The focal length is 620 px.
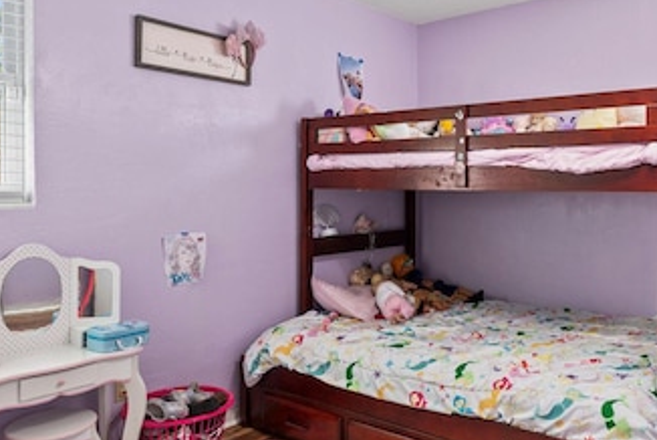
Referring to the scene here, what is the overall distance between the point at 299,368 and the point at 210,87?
57.7 inches

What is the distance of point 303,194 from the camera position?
3.64 meters

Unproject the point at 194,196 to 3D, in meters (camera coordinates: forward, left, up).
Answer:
(3.19, 0.63, 0.12)

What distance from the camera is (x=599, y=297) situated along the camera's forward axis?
3.41 meters

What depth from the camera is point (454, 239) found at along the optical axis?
13.5 feet

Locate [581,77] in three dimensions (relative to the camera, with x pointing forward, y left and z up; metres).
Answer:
(3.47, -1.52, 0.86)

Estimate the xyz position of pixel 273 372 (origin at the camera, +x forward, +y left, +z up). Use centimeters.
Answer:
(328, 26, -77)

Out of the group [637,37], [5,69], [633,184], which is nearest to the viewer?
[633,184]

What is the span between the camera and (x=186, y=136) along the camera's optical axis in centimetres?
316

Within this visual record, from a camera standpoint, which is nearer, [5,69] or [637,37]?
[5,69]

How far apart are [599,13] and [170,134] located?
2470mm

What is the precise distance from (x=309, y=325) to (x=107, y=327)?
1.02 metres

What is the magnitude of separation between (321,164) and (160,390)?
4.54 ft

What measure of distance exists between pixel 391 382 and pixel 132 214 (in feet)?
4.57

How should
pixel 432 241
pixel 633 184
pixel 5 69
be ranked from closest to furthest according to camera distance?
pixel 633 184, pixel 5 69, pixel 432 241

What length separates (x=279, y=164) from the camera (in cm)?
356

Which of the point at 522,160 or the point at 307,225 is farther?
the point at 307,225

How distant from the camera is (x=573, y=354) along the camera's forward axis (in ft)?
8.38

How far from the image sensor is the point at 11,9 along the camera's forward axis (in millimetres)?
2648

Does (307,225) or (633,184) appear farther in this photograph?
(307,225)

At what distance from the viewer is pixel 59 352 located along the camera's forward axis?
265cm

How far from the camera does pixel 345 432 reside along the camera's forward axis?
293 centimetres

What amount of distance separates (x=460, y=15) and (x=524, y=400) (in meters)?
2.79
